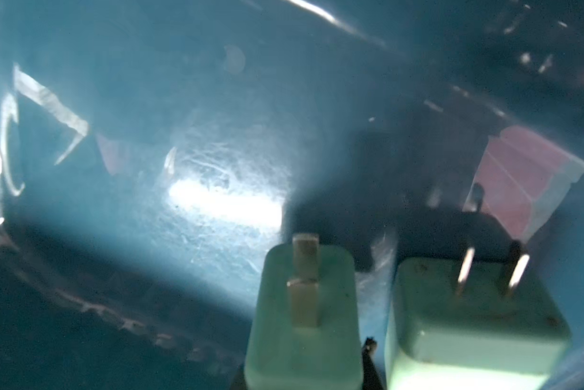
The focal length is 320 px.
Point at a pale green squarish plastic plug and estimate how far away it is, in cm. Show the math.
Location: (302, 368)
Edge pixels: (248, 344), (360, 352)
Size in the image = √((360 − 248)² + (352 − 344)²) = 112 px
Physical size ≈ 2.7 cm
Depth = focal length × physical size / size in the image = 320 × 2.7 / 112 = 7.7 cm
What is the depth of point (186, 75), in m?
0.088
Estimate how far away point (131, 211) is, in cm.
11.5
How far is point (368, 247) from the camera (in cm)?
11.0
